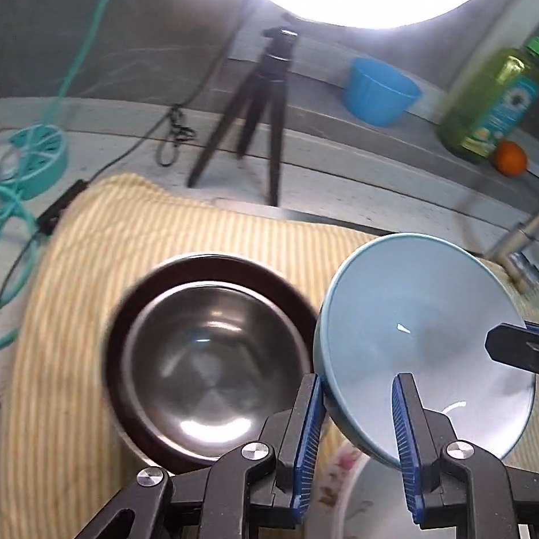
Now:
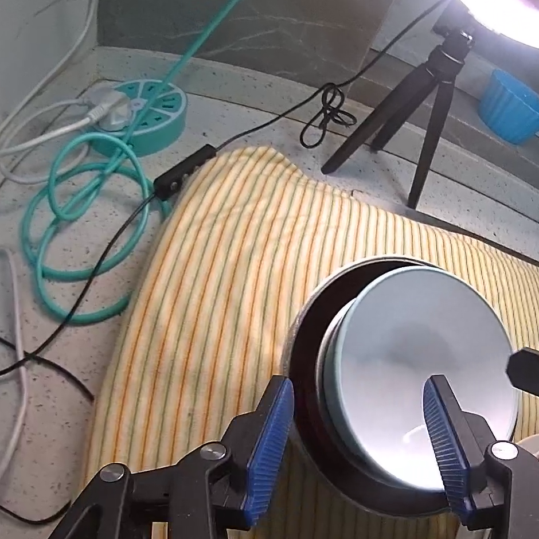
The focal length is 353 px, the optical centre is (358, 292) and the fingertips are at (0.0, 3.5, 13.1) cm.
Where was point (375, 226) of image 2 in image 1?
[224, 228]
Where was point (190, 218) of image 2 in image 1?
[60, 248]
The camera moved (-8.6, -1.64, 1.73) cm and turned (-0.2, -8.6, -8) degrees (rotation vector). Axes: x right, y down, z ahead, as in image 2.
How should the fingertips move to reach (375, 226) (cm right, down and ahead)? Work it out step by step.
In image 1: (224, 228)
Lens distortion: too large to triangulate
Estimated depth: about 32.0 cm
Right of the camera = (x - centre x) * depth / focal length = (375 - 358) * 32.0 / 353 = 1.5 cm
Down from the camera = (y - centre y) * depth / focal length = (226 - 292) * 32.0 / 353 = -6.0 cm
From the fingertips = (right, down, depth) - fingertips = (1.5, -6.0, 32.0) - (0.0, 3.5, 13.1) = (1.5, -9.5, 18.9) cm
Between the fingers? no
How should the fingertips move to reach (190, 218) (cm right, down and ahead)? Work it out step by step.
In image 1: (60, 248)
Lens distortion: too large to triangulate
Estimated depth: about 23.7 cm
Right of the camera: about -12.6 cm
Down from the camera: about -5.5 cm
From the fingertips = (right, down, depth) - fingertips = (-12.6, -5.5, 23.7) - (0.0, 3.5, 13.1) = (-12.6, -9.0, 10.6) cm
Between the fingers? no
